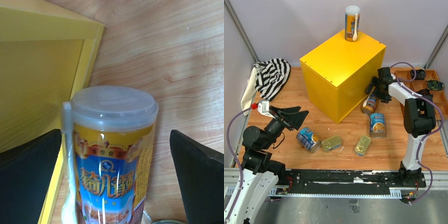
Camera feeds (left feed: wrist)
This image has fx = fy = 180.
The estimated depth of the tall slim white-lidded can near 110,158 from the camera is 12 centimetres.
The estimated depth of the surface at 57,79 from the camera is 13 centimetres.
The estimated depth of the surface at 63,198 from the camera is 25 centimetres.
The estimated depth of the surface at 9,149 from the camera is 10 centimetres.
